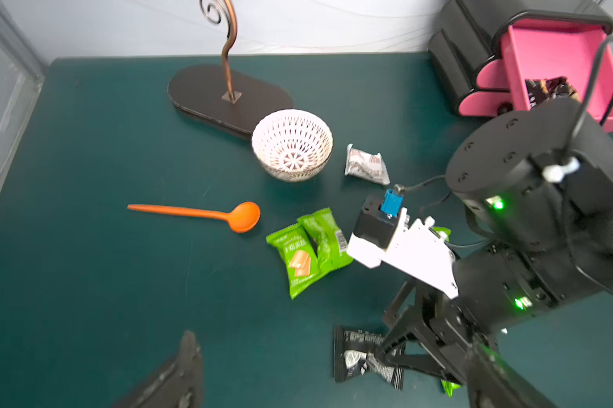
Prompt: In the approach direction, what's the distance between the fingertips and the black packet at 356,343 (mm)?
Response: 144

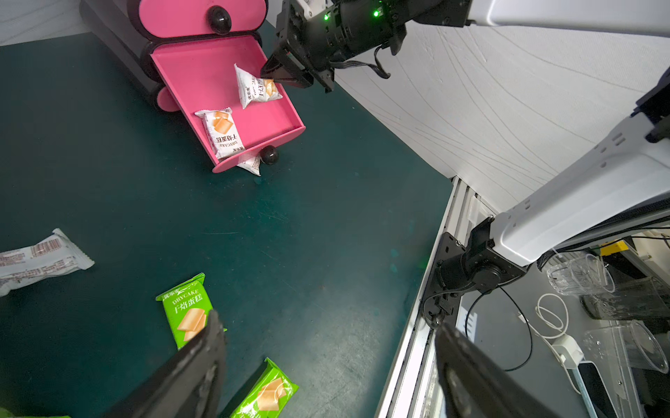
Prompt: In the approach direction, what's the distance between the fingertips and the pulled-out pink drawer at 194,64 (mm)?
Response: 331

